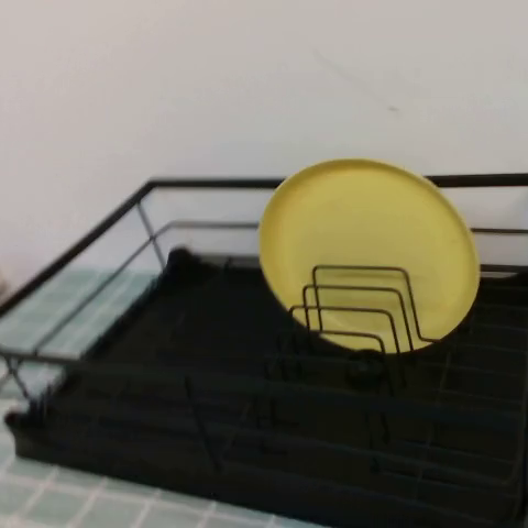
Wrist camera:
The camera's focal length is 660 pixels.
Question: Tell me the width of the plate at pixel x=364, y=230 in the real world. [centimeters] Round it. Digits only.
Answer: 19

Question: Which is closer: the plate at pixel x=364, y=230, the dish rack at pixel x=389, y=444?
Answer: dish rack

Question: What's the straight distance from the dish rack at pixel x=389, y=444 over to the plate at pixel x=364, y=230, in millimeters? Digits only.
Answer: 178

